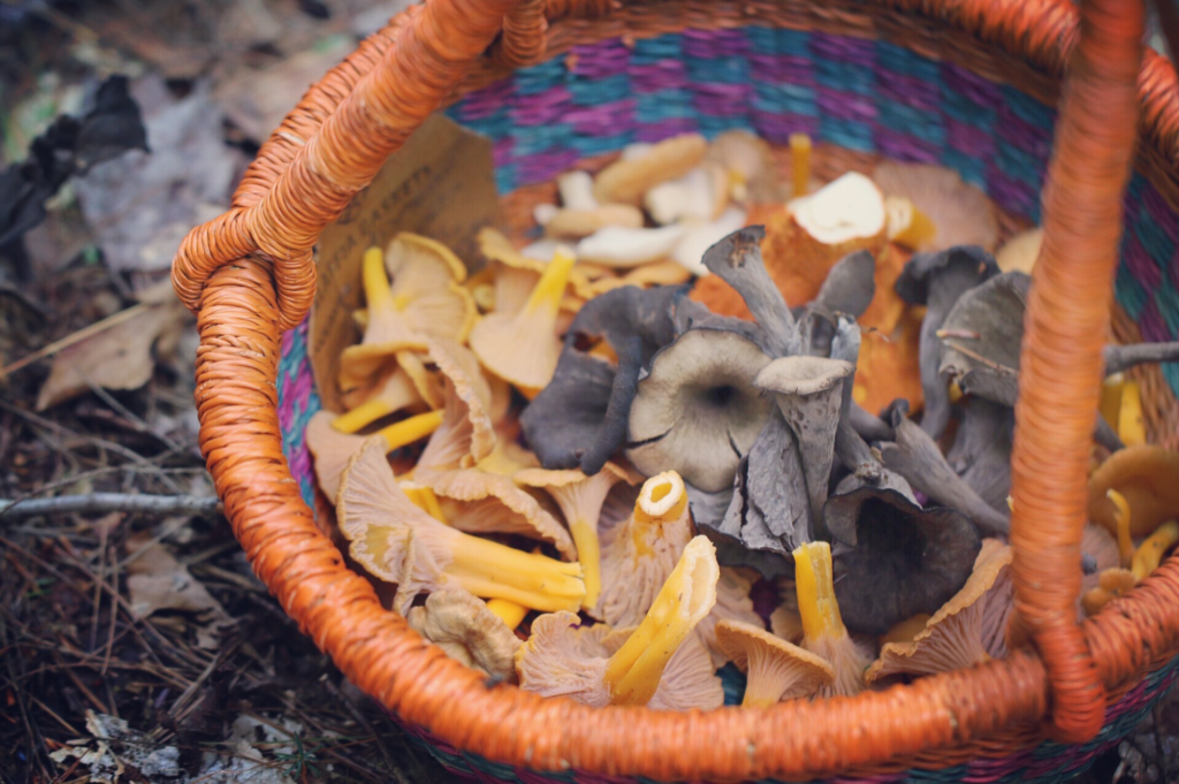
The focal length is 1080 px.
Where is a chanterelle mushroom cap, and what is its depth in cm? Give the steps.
Position in the image: (438, 547)
Edge pixels: (336, 497), (575, 608)
Apparent span = √((575 − 336)² + (608 − 497)²) = 264 px
Physical span ≈ 6.9 cm
Depth = focal length × physical span ÷ apparent span = 1080 × 6.9 ÷ 264 = 28.2 cm
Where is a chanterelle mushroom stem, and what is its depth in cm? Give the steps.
Position in the image: (664, 626)
Edge pixels: (617, 703), (714, 548)
Apparent span = √((714 − 617)² + (703 − 548)²) = 183 px
Physical span ≈ 4.1 cm
Depth = focal length × physical span ÷ apparent span = 1080 × 4.1 ÷ 183 = 24.2 cm
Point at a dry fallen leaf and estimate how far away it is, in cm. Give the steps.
Position in the image: (116, 350)
Edge pixels: (37, 403), (183, 307)
Apparent span = √((183 − 37)² + (403 − 307)²) = 175 px
Physical span ≈ 6.4 cm
Depth = focal length × physical span ÷ apparent span = 1080 × 6.4 ÷ 175 = 39.5 cm
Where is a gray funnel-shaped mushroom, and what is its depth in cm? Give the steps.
Position in the image: (811, 412)
Edge pixels: (800, 356), (820, 518)
Apparent span = √((820 − 800)² + (518 − 356)²) = 163 px
Physical span ≈ 4.1 cm
Depth = focal length × physical span ÷ apparent span = 1080 × 4.1 ÷ 163 = 27.2 cm
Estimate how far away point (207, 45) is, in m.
0.537
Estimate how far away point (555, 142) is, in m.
0.399
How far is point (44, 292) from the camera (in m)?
0.422
